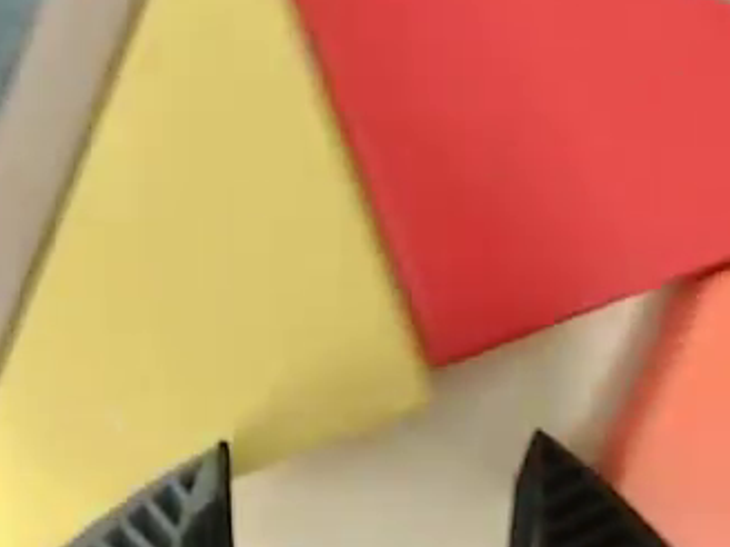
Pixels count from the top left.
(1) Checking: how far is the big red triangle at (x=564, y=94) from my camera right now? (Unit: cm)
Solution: 11.0 centimeters
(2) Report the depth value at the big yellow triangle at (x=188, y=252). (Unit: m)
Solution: 0.113 meters
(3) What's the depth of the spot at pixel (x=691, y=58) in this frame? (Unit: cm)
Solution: 10.9 centimeters
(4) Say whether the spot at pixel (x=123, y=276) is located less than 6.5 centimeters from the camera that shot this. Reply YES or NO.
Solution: NO
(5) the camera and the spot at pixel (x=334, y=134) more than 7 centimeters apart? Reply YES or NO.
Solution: YES
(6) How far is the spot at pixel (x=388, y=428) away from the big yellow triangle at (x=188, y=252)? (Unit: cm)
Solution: 3.1 centimeters
